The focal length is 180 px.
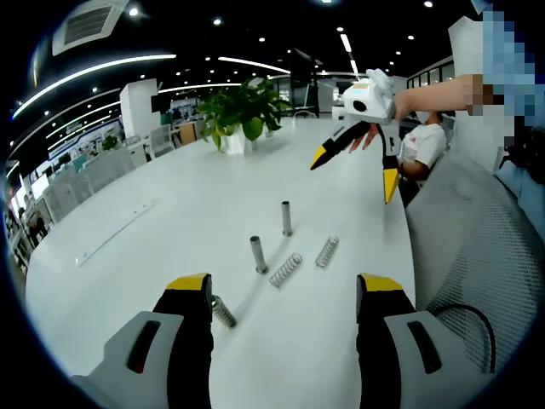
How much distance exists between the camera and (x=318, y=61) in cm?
439.3

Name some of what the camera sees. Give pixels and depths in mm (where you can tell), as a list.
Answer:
- sprung pin (223, 312): 138 mm
- grey mesh chair (477, 256)

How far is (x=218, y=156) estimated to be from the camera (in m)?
0.71

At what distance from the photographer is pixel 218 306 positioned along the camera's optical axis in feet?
0.42

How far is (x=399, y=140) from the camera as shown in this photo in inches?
8.44

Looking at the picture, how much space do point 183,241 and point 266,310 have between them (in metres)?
0.19

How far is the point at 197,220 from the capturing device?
0.33 meters

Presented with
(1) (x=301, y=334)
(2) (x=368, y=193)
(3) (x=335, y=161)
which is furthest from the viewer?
(3) (x=335, y=161)

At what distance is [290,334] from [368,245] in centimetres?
16.7

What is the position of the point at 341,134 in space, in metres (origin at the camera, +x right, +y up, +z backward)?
(0.110, 0.114, -0.291)

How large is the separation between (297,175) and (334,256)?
28.3cm

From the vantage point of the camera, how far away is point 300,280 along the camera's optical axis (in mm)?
205

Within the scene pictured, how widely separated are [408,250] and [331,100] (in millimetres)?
5620

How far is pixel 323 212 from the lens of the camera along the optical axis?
32.4 centimetres

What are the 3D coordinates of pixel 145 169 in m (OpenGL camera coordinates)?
(-0.689, 0.153, -0.727)

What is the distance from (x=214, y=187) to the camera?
453 millimetres

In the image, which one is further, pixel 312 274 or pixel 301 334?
pixel 312 274

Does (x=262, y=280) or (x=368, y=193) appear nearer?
(x=262, y=280)
